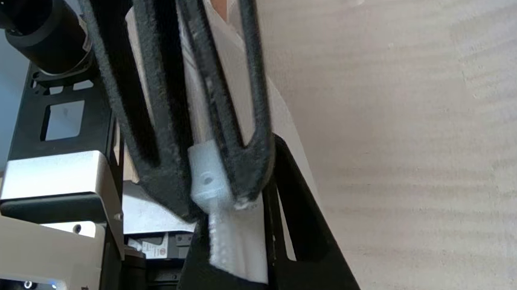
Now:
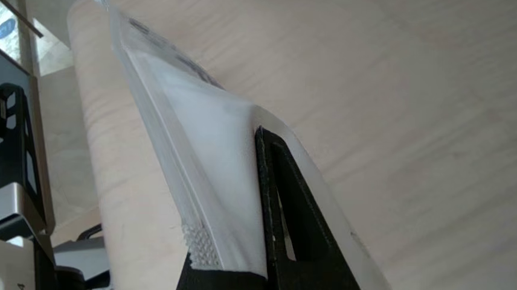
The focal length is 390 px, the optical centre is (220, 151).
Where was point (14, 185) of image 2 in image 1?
[96, 154]
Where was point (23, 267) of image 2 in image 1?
[90, 264]
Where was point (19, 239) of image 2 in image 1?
[91, 226]
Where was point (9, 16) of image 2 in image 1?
out of view
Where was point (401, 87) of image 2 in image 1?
out of view
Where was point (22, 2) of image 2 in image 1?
out of view
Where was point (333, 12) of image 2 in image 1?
out of view
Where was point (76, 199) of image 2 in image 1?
hidden
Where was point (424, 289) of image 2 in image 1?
out of view
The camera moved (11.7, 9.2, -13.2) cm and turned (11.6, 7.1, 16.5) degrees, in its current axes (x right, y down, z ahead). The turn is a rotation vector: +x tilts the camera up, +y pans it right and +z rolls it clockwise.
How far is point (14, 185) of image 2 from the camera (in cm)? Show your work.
Same point in image 1: (96, 154)
Lens distortion: small
Corrected for the turn = (96, 154) rotated by (-11.6, -7.1, -16.5) degrees = (54, 281)
Parallax in y = 281 − 185 = 96 px
Pixels from centre = 281 − 151 = 130 px
Depth = (focal length × move down − pixels from centre × move ahead) ÷ parallax = (390 × 9.2 − 130 × (-13.2)) ÷ 96 = (3588 − (-1716)) ÷ 96 = 5304 ÷ 96 = 55.2 cm
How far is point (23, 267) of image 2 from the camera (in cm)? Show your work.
Same point in image 1: (90, 264)
Lens distortion: small
Corrected for the turn = (90, 264) rotated by (-11.6, -7.1, -16.5) degrees = (75, 410)
Parallax in y = 410 − 267 = 143 px
Pixels from centre = 410 − 151 = 259 px
Depth = (focal length × move down − pixels from centre × move ahead) ÷ parallax = (390 × 9.2 − 259 × (-13.2)) ÷ 143 = (3588 − (-3418.8)) ÷ 143 = 7006.8 ÷ 143 = 49.0 cm
